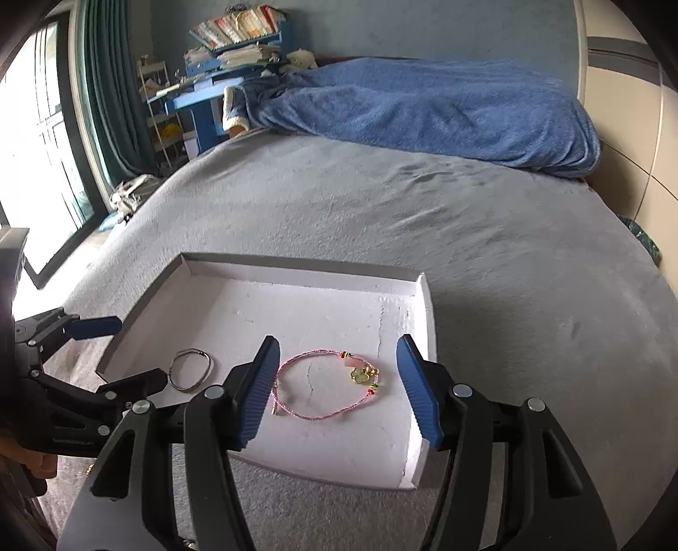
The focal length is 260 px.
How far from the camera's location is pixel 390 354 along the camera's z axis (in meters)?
0.21

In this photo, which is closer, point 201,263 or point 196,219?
point 201,263

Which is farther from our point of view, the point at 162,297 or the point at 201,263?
the point at 201,263

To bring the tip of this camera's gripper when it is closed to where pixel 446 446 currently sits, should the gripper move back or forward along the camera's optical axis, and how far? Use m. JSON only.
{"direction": "back", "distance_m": 0.070}

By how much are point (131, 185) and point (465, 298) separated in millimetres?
1860

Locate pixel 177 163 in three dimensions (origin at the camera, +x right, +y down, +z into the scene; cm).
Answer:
(-126.5, -91.9, 165.9)

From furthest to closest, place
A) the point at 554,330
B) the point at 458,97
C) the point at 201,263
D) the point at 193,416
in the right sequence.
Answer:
the point at 458,97 → the point at 201,263 → the point at 554,330 → the point at 193,416

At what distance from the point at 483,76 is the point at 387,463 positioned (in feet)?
3.71

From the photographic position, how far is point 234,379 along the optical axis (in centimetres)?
8.1

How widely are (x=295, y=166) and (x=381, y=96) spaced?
442 mm

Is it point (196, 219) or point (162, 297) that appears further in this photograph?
point (196, 219)

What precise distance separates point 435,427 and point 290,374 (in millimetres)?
161

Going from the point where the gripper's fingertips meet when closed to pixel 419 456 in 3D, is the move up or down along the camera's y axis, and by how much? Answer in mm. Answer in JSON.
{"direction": "down", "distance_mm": 71}

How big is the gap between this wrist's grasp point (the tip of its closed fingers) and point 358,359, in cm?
8.7

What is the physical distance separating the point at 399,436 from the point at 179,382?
0.642ft

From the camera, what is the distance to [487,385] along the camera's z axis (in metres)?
0.18

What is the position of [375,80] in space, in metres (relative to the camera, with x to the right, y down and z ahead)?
(0.152, -0.767, 0.792)

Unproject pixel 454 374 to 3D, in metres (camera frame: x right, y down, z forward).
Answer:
(0.101, 0.082, 0.197)

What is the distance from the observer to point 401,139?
2.358 ft

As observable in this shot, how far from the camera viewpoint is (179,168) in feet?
5.36

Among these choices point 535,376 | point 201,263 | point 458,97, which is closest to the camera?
point 535,376

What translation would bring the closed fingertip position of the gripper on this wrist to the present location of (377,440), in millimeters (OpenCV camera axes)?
(29, 81, 32)

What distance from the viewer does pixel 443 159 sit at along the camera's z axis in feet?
2.06

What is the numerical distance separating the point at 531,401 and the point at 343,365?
16.1 centimetres

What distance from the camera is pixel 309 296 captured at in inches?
10.56

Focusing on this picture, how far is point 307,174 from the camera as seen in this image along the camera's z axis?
530mm

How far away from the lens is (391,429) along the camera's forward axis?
16.6cm
